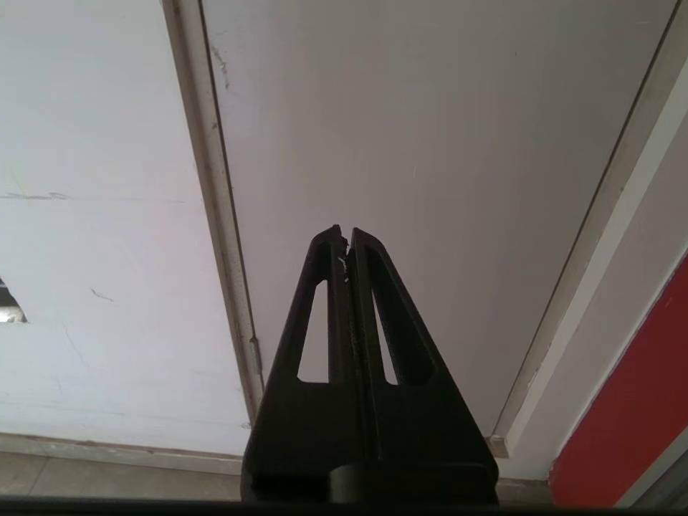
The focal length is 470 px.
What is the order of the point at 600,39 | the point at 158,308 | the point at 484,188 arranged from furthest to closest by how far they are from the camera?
1. the point at 158,308
2. the point at 484,188
3. the point at 600,39

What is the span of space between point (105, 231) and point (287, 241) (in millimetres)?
275

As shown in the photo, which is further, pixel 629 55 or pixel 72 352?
pixel 72 352

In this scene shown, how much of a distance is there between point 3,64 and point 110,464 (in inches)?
38.29

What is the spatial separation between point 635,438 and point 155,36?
858mm

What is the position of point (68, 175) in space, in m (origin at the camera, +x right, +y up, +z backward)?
(-0.383, 0.115, -0.615)

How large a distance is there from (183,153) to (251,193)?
0.105 metres

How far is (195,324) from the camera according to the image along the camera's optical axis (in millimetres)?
784

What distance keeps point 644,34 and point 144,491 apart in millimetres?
1248

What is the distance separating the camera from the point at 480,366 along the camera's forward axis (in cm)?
80.9

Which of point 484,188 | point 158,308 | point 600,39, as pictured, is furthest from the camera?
point 158,308

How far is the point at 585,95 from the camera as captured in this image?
0.530 meters

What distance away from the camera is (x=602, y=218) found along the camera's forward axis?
0.613 metres

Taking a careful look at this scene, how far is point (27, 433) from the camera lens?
1100 millimetres

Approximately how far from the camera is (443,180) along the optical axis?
0.603m

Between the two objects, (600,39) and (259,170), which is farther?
(259,170)

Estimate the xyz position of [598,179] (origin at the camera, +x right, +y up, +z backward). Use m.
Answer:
(0.302, 0.094, -0.586)

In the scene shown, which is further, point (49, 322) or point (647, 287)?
point (49, 322)

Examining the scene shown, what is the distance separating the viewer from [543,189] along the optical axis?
600 mm

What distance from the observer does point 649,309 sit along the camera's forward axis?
0.653 meters

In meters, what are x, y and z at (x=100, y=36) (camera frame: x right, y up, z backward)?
(-0.273, 0.248, -0.500)

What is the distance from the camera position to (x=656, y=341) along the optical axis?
0.653 m

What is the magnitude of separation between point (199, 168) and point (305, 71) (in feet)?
0.609
